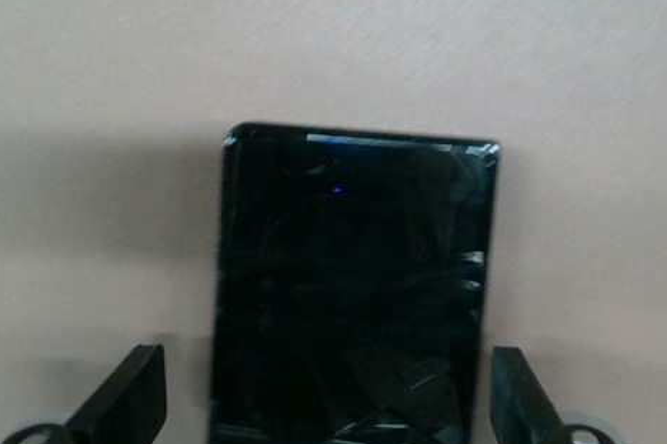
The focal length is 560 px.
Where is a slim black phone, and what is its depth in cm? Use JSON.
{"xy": [353, 244], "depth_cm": 14.2}
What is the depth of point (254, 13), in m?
0.147
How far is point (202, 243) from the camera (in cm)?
15.3
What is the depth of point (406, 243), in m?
0.142
